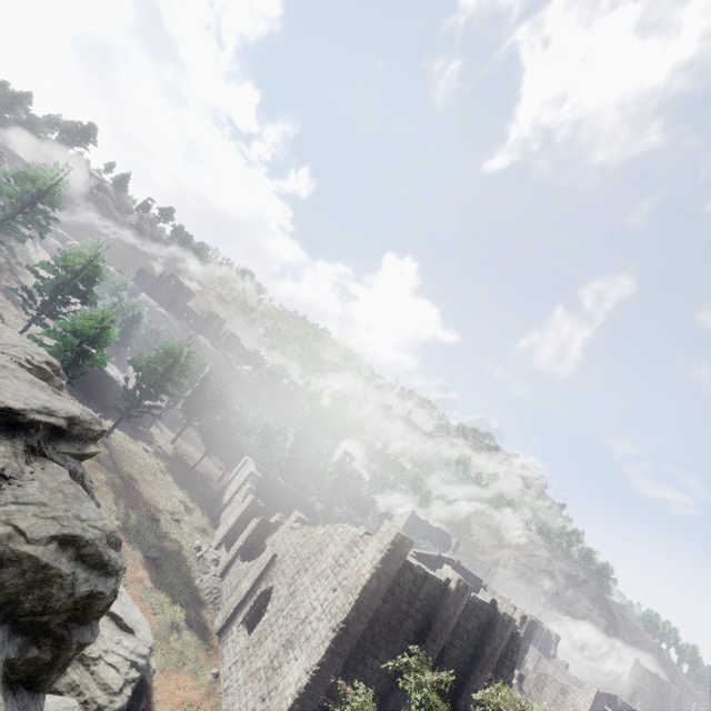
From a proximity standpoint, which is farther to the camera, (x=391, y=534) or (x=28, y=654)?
(x=391, y=534)

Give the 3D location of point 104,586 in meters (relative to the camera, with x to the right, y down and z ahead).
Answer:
(-4.55, 4.19, 6.46)

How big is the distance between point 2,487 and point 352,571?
16.4m

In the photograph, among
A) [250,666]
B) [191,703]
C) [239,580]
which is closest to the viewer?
[191,703]

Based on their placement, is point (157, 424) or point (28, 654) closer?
point (28, 654)

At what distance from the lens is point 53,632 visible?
5949 mm

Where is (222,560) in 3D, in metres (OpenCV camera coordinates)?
(-10.99, 16.97, 29.44)

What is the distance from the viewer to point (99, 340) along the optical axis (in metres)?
23.8

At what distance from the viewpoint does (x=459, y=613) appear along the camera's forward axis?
1900 cm

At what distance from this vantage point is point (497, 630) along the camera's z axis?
20.1 metres

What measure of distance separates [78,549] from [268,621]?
62.4 feet

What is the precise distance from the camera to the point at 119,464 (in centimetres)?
3094

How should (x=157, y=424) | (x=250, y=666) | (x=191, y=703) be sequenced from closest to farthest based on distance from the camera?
(x=191, y=703), (x=250, y=666), (x=157, y=424)

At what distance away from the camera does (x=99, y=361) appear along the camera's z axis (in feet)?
84.0

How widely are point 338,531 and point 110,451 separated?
22603 millimetres

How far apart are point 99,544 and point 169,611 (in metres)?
19.9

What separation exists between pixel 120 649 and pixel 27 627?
40.9 feet

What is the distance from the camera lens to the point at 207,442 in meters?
48.9

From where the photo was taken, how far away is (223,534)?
32.8 meters

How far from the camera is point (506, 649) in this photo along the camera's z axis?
2100 centimetres

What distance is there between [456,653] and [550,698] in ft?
88.4

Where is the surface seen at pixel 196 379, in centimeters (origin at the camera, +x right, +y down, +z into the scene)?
(-2138, 320, 4769)

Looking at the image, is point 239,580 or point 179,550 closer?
point 239,580
